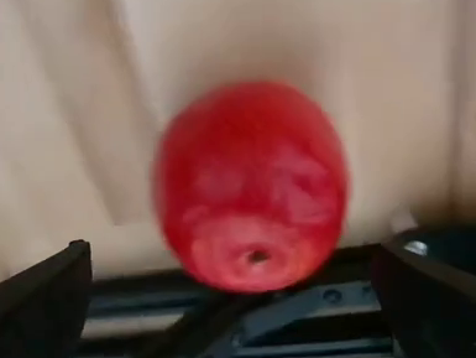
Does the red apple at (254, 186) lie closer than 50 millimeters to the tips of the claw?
yep
